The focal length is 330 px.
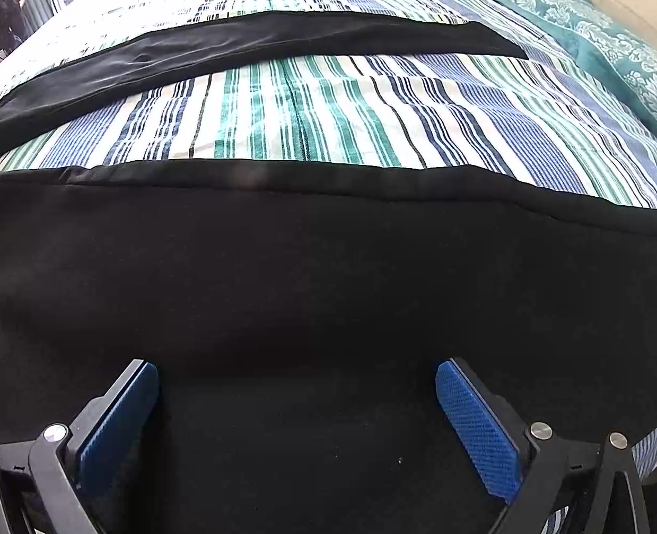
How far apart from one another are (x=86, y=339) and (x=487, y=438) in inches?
5.50

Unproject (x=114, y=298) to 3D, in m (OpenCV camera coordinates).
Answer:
(-0.082, 0.013, 0.107)

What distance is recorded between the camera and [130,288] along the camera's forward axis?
109 millimetres

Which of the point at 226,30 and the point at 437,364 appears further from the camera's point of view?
the point at 226,30

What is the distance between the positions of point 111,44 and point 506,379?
54.9cm

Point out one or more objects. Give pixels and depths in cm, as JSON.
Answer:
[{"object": "black pants", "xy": [291, 274], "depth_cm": 11.7}, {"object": "striped bed", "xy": [317, 115], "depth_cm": 18.5}]

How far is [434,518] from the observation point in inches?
3.06

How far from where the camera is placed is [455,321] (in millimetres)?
115

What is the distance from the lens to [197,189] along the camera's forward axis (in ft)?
0.45

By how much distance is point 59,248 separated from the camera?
4.54 inches

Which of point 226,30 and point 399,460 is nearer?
point 399,460

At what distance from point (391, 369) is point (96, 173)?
0.580 ft

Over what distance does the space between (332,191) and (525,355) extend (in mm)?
106

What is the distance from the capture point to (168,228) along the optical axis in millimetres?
125

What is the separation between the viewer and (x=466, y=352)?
0.360 feet

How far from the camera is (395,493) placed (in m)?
0.08

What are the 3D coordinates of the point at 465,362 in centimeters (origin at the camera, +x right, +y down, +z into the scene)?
(4.7, 3.2, 10.0)

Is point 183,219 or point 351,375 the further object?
point 183,219
